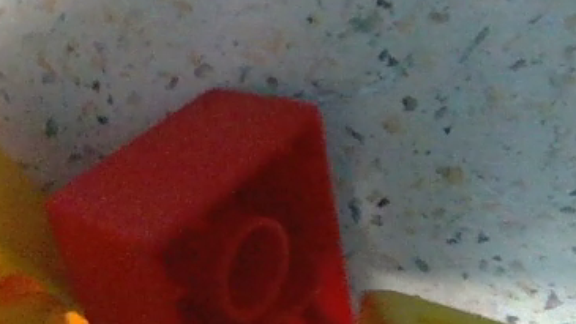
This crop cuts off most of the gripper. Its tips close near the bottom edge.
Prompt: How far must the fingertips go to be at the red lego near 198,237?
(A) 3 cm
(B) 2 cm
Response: A

